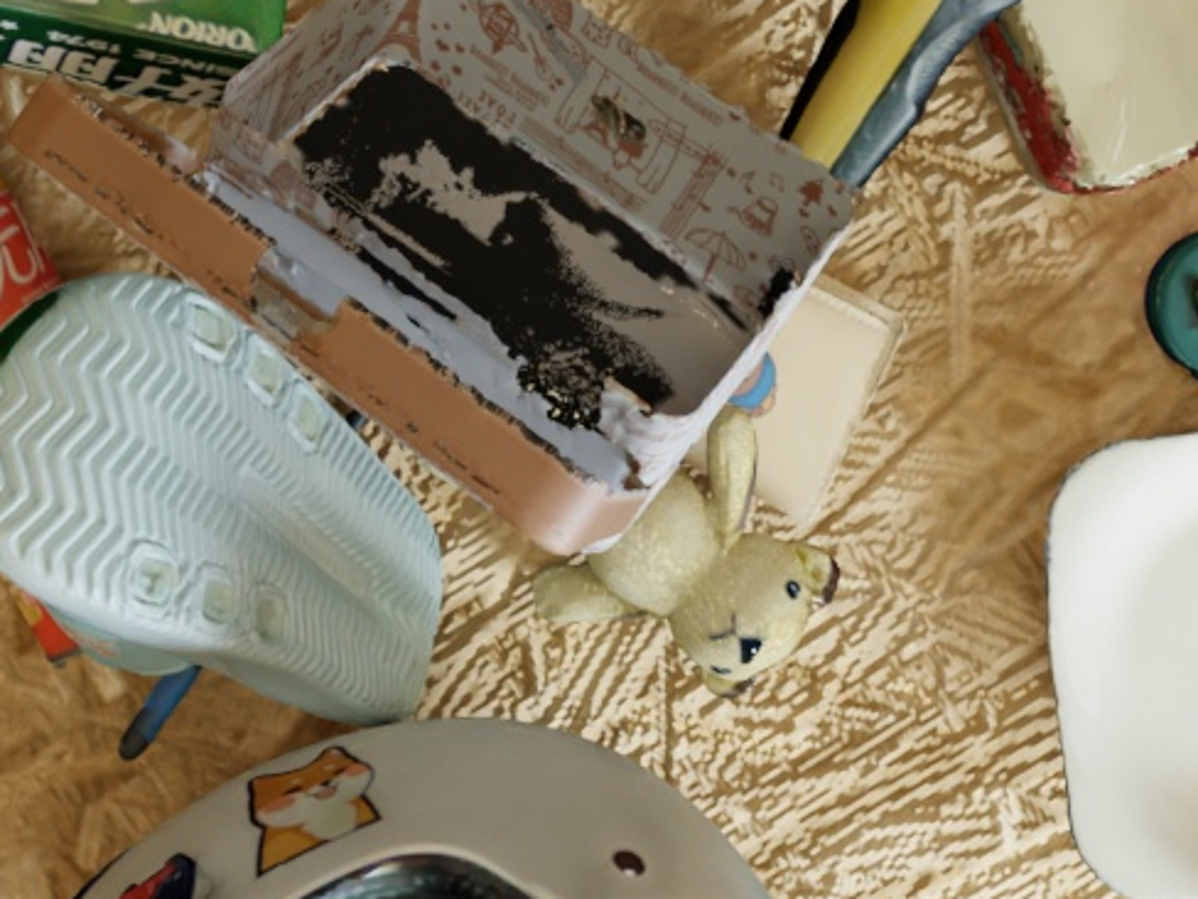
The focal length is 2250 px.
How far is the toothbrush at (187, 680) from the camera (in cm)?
78.9
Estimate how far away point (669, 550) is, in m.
0.726
